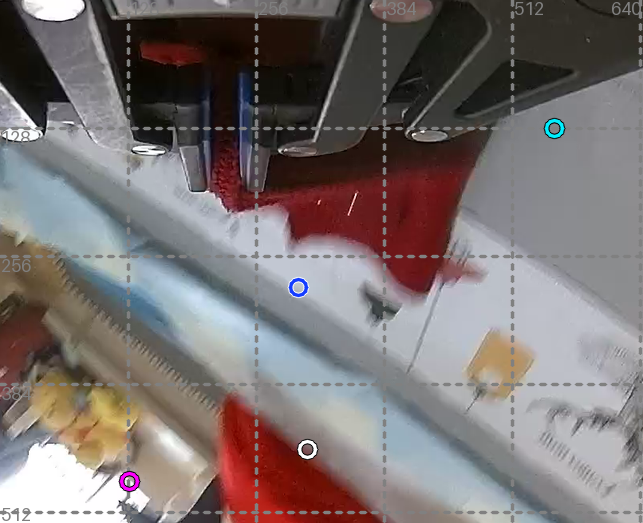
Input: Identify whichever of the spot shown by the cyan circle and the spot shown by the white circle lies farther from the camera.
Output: The spot shown by the white circle, it's more distant.
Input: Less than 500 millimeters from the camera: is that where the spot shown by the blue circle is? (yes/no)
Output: No.
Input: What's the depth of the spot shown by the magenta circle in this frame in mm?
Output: The spot shown by the magenta circle sits about 2242 millimeters away.
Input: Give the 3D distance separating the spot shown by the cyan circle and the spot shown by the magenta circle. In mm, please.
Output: The distance is about 2301 millimeters.
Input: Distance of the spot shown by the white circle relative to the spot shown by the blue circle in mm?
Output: 339 millimeters or so.
